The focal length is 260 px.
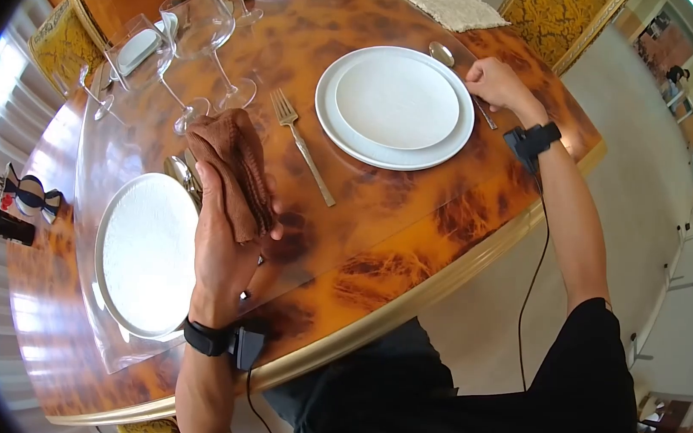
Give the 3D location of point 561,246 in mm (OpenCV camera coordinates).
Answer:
(268, 38, 244)

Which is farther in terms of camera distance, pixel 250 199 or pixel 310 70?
pixel 310 70

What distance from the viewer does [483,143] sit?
0.349m

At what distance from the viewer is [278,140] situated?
0.352m

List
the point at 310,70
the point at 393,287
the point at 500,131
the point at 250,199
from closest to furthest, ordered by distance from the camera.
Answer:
the point at 250,199 < the point at 393,287 < the point at 500,131 < the point at 310,70

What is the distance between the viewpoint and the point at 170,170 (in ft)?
1.050

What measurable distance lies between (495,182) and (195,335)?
42.3 centimetres

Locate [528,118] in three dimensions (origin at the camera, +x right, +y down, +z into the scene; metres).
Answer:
(0.229, -0.125, 0.254)

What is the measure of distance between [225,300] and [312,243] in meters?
0.127

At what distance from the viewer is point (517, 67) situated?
0.396 meters

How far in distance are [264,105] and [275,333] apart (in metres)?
0.328

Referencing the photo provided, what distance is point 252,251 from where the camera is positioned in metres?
0.260

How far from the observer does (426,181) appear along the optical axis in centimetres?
33.4

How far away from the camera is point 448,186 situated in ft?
1.087

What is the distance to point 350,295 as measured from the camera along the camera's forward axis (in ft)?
0.989

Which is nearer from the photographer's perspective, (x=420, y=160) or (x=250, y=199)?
(x=250, y=199)

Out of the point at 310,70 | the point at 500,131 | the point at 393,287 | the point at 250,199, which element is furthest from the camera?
the point at 310,70

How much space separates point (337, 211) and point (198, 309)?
0.652ft

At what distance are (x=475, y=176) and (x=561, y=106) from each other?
323 millimetres

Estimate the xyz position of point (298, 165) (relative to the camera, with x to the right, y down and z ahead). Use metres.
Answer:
(-0.065, -0.067, 0.340)

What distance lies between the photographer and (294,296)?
0.983 ft

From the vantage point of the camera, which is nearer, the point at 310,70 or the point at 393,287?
the point at 393,287

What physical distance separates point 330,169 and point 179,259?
238 millimetres
